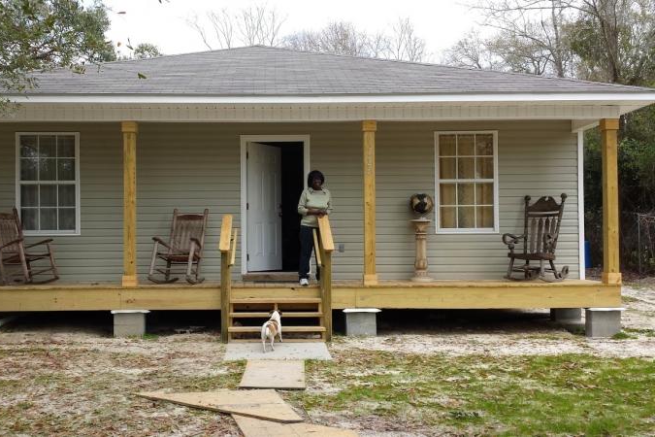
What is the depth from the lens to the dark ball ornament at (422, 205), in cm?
921.9
